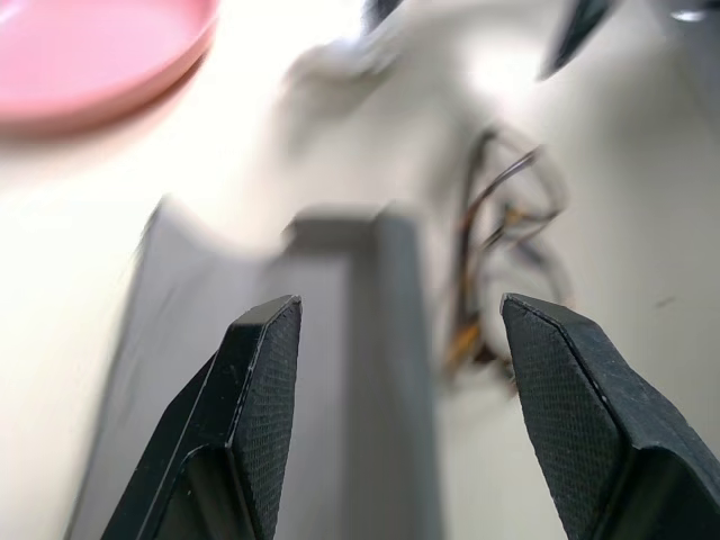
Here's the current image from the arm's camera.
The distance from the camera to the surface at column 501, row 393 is 17.0 cm.
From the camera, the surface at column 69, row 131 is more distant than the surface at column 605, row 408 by 20.7 cm.
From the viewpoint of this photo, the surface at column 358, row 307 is 19.3 cm away.
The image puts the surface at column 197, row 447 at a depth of 5.8 cm.
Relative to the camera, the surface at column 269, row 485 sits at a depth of 7.2 cm.
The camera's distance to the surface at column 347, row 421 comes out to 16.9 cm.
